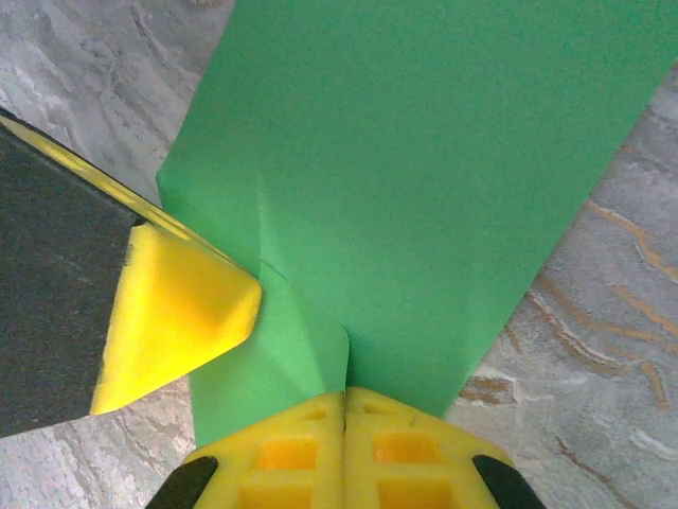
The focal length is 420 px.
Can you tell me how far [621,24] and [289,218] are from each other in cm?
7.8

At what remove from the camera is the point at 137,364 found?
0.243 feet

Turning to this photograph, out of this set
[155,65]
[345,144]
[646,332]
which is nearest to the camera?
[646,332]

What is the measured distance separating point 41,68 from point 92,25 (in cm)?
2.6

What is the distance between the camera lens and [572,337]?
3.14 inches

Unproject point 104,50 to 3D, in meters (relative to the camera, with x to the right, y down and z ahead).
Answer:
(-0.075, -0.065, 0.129)

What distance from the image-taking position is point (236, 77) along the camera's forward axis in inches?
4.33

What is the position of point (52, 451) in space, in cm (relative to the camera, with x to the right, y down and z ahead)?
(-9.6, 6.5, 13.6)

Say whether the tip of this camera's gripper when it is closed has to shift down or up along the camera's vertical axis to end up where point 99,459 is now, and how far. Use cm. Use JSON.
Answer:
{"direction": "down", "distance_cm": 2.8}

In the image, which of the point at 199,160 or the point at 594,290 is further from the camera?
the point at 199,160

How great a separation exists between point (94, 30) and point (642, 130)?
0.505 ft

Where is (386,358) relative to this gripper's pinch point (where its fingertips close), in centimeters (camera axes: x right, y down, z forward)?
(0.9, -1.2, 0.0)

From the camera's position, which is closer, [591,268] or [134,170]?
[591,268]

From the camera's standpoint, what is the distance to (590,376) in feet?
0.258

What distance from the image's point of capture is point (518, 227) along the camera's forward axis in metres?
0.083

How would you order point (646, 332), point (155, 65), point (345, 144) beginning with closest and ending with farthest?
point (646, 332), point (345, 144), point (155, 65)

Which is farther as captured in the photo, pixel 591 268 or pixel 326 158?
pixel 326 158

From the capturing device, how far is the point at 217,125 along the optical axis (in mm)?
112

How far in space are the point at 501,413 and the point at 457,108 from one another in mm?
64

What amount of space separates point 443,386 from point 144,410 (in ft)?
0.288

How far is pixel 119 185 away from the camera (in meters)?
0.105

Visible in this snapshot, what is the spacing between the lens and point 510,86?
8.4 cm

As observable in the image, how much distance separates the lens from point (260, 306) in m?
0.105

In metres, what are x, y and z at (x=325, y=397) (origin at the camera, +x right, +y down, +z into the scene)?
(-0.003, 0.030, 0.087)

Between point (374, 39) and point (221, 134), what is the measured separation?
0.152 ft

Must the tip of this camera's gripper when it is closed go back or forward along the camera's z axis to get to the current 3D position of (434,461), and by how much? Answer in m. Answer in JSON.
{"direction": "back", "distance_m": 0.026}

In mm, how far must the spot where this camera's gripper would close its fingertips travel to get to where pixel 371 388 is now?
8
